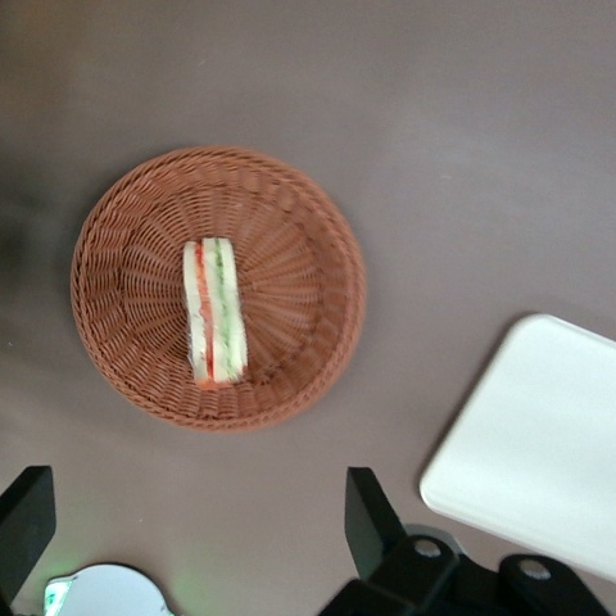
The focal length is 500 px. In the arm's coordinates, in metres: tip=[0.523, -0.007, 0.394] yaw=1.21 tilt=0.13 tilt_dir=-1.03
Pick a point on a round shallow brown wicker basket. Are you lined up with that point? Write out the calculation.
Round shallow brown wicker basket: at (300, 245)
Where the gripper would land: (255, 270)
Error right in the image ≈ 0.047 m
Error up in the image ≈ 0.025 m
Image right, in the arm's axes = (cos(yaw), sin(yaw)) = (cos(1.21), sin(1.21)) = (0.353, 0.936)
Image up, in the arm's axes = (-sin(yaw), cos(yaw)) = (-0.936, 0.353)
Move = error right × image right + error up × image up = 0.047 × (0.353, 0.936) + 0.025 × (-0.936, 0.353) = (-0.007, 0.053) m
Goal = tip + move = (0.523, -0.007) + (-0.007, 0.053) = (0.516, 0.046) m
Length of the move = √((-0.007)² + 0.053²) = 0.053 m
Lined up (within 0.02 m)? 0.053 ≥ 0.02, so no
